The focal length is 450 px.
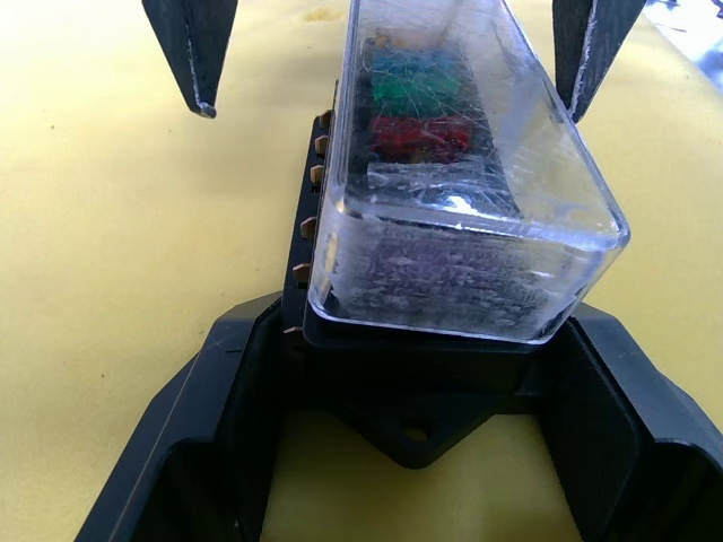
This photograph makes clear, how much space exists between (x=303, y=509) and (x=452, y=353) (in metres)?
0.038

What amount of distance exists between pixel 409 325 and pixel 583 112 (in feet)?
0.201

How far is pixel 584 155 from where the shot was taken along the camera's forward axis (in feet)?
0.228

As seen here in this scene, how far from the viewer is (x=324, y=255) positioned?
6.0 cm

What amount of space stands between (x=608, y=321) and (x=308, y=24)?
19.6cm

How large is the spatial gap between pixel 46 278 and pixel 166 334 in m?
0.037

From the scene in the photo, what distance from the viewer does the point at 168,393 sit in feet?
0.206

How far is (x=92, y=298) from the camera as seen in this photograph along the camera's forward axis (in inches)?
4.03

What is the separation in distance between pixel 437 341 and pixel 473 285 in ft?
0.039

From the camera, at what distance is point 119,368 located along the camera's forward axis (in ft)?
0.300

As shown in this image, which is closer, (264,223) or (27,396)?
(27,396)

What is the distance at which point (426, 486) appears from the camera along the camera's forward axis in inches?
3.12

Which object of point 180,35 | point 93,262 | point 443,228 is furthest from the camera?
point 93,262

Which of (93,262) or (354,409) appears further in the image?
(93,262)

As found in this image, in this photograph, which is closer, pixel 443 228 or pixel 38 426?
pixel 443 228

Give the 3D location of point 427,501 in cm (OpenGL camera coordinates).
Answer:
(1.2, -4.1, -7.8)

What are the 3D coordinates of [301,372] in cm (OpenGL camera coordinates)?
(-1.0, -1.7, -7.4)

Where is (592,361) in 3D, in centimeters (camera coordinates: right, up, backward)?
(3.5, -1.4, -6.6)

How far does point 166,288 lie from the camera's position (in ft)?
0.343

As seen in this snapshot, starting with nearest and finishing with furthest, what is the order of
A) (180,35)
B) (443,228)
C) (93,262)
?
1. (443,228)
2. (180,35)
3. (93,262)

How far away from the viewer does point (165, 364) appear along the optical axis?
0.304 ft

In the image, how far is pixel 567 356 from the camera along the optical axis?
0.072 meters

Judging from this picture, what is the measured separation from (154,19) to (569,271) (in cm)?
8.5
